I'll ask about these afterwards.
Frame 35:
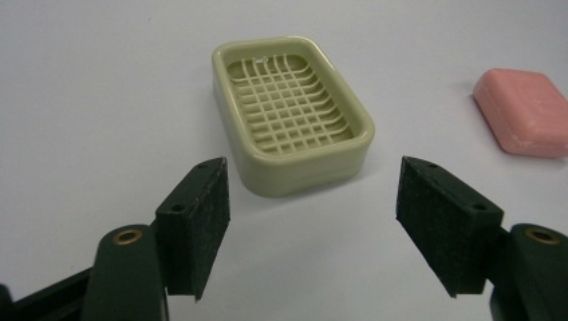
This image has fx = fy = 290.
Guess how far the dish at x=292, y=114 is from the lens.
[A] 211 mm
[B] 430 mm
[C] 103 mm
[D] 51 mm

A

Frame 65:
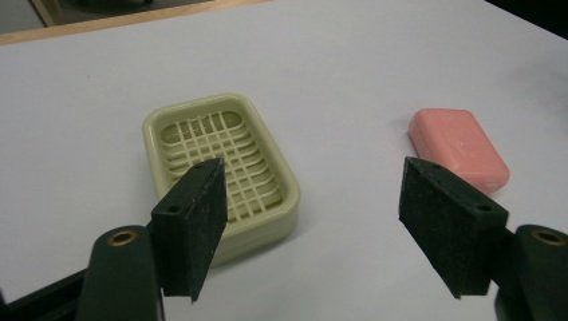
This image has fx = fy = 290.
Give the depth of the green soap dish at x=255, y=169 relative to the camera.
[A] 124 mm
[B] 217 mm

B

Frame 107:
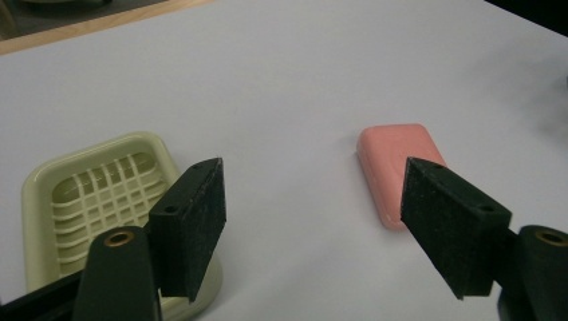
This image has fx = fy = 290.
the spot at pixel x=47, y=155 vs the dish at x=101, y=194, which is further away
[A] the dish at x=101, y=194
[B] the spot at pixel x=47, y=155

B

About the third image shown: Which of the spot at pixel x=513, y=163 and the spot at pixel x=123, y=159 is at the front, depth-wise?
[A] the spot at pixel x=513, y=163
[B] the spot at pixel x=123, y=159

B

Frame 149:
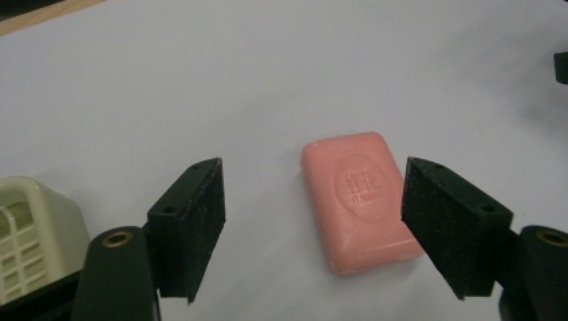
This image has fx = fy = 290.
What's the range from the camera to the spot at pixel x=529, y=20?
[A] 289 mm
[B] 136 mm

A

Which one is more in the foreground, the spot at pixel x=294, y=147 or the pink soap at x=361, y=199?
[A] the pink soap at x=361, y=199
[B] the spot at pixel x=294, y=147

A

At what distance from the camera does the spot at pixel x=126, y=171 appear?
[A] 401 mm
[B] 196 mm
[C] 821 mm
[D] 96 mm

B

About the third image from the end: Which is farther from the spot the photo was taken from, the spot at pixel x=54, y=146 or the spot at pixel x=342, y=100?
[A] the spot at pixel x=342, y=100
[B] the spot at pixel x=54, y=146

A

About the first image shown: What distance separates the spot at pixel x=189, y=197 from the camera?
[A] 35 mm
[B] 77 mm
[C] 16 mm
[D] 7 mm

B

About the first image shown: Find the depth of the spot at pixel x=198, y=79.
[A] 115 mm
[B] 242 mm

B

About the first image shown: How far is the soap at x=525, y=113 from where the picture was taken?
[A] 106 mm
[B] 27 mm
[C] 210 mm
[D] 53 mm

C

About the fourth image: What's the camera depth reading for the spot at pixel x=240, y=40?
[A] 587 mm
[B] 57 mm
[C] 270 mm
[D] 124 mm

C

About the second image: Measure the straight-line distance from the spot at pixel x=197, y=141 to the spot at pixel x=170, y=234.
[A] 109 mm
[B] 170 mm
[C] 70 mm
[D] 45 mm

B

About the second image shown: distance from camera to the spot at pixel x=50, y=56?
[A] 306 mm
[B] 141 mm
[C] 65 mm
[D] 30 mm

A

